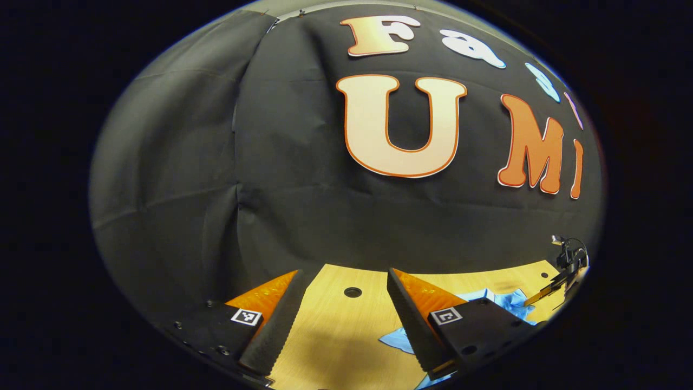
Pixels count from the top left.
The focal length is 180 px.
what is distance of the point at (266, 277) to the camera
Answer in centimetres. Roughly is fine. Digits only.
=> 51
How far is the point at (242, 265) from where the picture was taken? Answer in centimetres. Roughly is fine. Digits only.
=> 47
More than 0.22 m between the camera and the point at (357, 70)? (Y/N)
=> Y
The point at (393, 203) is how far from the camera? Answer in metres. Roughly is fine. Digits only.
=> 0.47
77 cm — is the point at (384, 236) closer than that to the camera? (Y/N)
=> Y
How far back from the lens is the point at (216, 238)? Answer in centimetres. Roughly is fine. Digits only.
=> 38
